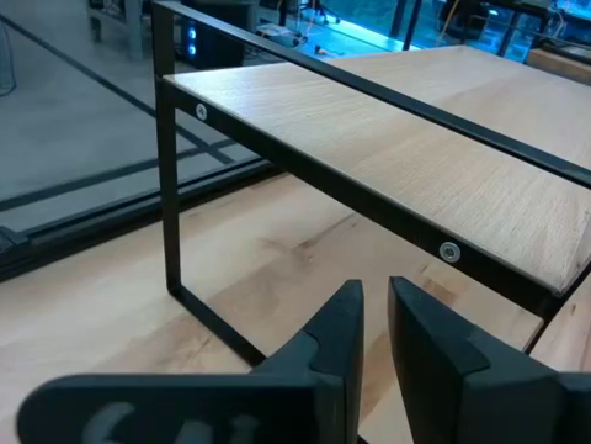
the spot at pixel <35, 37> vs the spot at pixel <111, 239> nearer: the spot at pixel <111, 239>
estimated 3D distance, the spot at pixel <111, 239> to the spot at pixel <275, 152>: 20.8 cm
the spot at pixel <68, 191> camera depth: 170.1 cm
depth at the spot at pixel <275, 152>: 16.6 cm
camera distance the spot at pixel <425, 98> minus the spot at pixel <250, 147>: 7.9 cm
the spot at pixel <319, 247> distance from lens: 35.3 cm
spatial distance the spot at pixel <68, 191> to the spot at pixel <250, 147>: 177.0 cm
